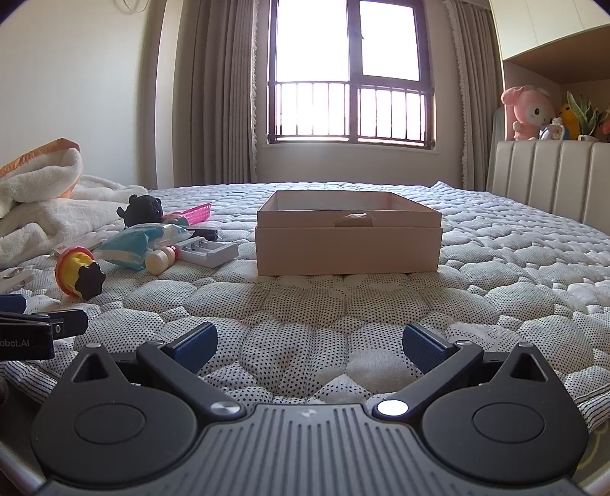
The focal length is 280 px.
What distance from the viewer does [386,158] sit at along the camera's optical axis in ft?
6.894

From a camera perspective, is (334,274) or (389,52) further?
(389,52)

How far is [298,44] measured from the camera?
191.9 centimetres

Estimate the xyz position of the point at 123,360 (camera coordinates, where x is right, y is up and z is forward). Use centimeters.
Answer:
(-5.9, -3.3, 7.2)

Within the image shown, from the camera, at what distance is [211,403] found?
5.7cm

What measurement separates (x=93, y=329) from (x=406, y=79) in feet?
8.444

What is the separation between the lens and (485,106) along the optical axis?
5.776 ft

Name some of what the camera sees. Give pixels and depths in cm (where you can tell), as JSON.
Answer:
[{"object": "rolled white blanket", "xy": [38, 198]}, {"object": "open pink box", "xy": [349, 238], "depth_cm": 27.8}, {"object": "pink basket", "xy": [196, 213], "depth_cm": 52.3}, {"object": "padded headboard", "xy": [552, 176]}, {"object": "curtained window", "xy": [349, 76]}, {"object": "white charger tray", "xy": [209, 250]}]

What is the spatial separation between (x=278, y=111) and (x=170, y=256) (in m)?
2.168

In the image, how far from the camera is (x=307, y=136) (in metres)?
2.169

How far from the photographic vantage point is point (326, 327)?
200 millimetres

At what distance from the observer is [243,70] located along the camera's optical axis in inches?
70.85

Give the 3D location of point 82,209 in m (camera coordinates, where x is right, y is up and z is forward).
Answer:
(-0.506, 0.108, 0.480)

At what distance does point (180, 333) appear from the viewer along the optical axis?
0.588 ft

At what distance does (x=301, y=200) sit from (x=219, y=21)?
234.6 centimetres

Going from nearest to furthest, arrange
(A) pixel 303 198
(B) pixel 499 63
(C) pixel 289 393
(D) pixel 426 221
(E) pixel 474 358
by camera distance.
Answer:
(E) pixel 474 358
(C) pixel 289 393
(D) pixel 426 221
(A) pixel 303 198
(B) pixel 499 63

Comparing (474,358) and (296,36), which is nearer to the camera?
(474,358)

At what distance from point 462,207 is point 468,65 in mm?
1895
